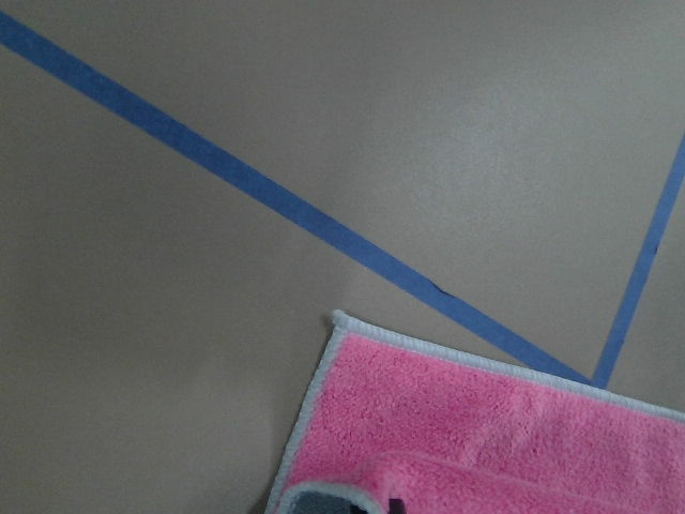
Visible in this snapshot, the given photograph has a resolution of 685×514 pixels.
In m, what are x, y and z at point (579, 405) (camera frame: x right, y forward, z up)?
(0.113, 0.236, -0.069)

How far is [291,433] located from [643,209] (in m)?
0.207

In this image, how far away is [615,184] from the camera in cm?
25.0

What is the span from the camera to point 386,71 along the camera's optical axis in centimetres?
21.5

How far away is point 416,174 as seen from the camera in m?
0.217

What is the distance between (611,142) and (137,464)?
0.258 meters

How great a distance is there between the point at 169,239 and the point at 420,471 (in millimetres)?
136

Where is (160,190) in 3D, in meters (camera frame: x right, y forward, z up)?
(-0.068, 0.185, 0.026)

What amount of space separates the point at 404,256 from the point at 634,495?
0.553 ft

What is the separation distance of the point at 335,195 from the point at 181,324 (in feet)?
0.259

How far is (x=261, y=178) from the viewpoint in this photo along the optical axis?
7.71 inches

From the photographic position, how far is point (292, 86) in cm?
20.2

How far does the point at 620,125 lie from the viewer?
25.3 cm

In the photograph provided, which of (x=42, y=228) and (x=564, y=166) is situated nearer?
(x=42, y=228)

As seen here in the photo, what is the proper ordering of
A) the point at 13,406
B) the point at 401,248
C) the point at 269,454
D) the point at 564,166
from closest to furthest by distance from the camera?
the point at 13,406
the point at 269,454
the point at 401,248
the point at 564,166

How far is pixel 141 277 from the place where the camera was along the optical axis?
7.15 inches

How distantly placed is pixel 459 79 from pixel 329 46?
0.062 metres

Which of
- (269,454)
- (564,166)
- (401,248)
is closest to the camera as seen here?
(269,454)

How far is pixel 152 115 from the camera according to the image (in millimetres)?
185

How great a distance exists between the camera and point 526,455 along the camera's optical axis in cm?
22.3

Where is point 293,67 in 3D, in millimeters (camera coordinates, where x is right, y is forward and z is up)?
(-20, 202, 78)

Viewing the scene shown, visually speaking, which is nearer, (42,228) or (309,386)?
(42,228)
